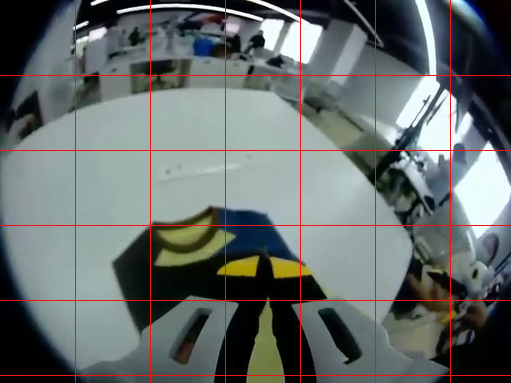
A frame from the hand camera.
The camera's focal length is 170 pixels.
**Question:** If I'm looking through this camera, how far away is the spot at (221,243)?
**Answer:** ~295 millimeters

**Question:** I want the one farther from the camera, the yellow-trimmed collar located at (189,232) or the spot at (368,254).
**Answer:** the spot at (368,254)

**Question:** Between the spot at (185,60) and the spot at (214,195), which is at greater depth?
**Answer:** the spot at (185,60)

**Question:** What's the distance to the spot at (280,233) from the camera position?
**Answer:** ~351 millimeters

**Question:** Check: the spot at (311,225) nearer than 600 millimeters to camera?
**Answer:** yep

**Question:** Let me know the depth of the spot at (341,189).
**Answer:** ~526 millimeters

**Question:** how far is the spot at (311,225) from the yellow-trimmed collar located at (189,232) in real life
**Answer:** ~273 millimeters

